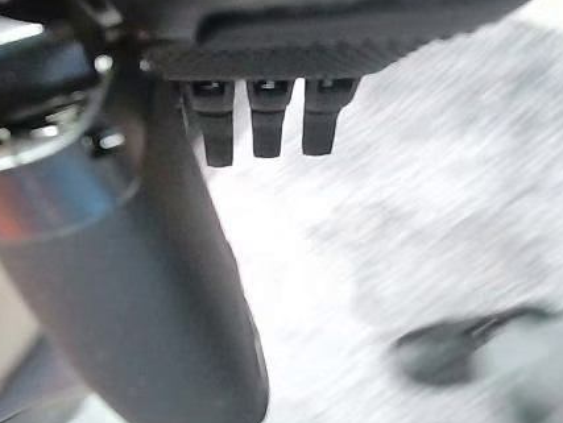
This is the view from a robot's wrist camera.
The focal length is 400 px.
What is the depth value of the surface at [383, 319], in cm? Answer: Looks like 56.8cm.
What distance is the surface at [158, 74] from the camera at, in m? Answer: Looks like 0.062m.
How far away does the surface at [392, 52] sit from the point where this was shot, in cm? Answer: That's 6.7cm.
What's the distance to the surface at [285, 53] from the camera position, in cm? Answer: 6.5cm from the camera.
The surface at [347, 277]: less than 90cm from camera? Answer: Yes.
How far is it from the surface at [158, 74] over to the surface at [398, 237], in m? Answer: Straight line: 0.555m.
